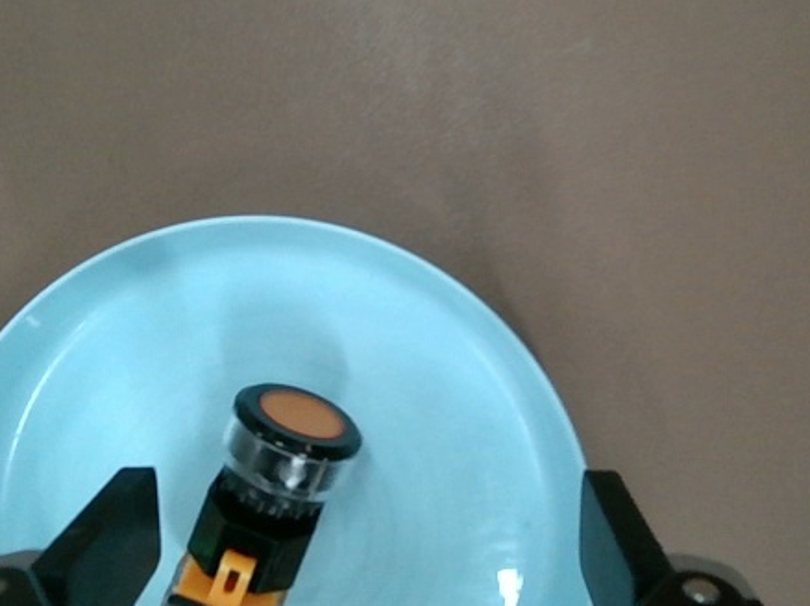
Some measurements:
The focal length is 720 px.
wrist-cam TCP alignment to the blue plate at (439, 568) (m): 0.02 right / 0.04 down
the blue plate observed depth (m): 0.21
